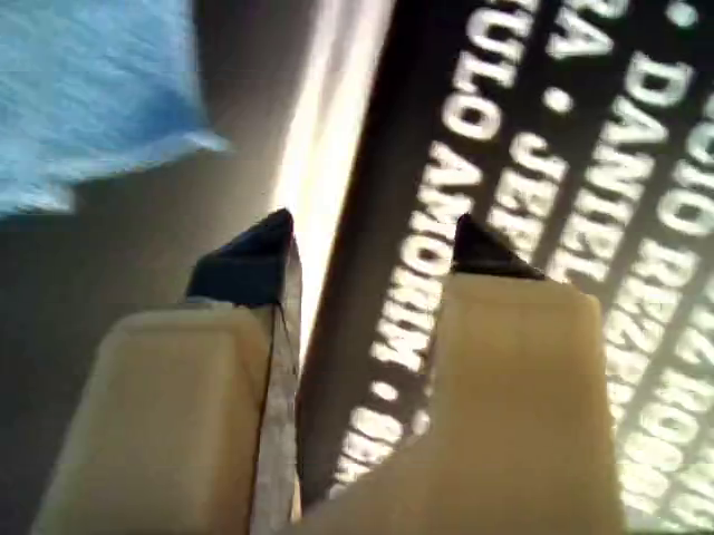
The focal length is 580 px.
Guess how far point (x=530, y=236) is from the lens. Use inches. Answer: 13.3 in
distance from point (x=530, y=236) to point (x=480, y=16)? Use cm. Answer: 12.7 cm
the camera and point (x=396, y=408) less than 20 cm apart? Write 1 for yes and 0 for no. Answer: 0
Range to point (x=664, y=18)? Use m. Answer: 0.291 m
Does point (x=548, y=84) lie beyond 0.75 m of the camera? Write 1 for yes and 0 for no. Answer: 0
